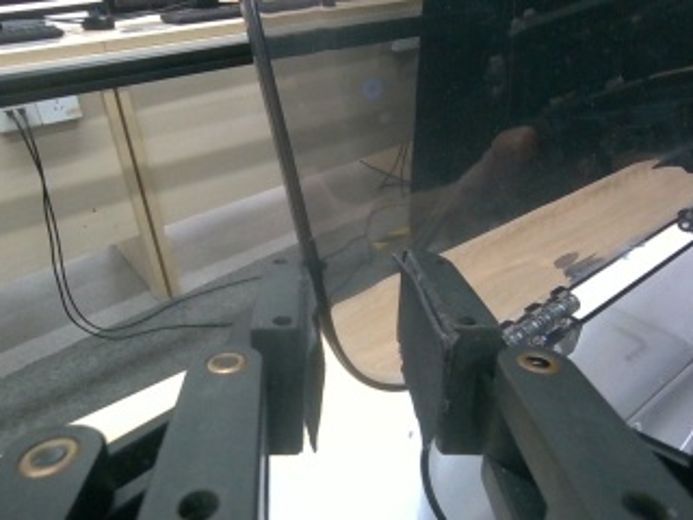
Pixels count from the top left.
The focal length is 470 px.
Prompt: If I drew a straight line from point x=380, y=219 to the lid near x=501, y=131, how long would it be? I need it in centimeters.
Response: roughly 6.2 centimeters

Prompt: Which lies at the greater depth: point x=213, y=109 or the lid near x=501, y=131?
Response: Point x=213, y=109 is deeper.

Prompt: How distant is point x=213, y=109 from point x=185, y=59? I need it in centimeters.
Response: approx 45.8 centimeters

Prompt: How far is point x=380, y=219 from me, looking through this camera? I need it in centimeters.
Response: About 12.1 centimeters.

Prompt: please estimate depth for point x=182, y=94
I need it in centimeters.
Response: About 118.4 centimeters.

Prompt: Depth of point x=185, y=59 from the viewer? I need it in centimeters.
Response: 80.6 centimeters, roughly.

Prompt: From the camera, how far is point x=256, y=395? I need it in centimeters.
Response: It's about 6.2 centimeters away.

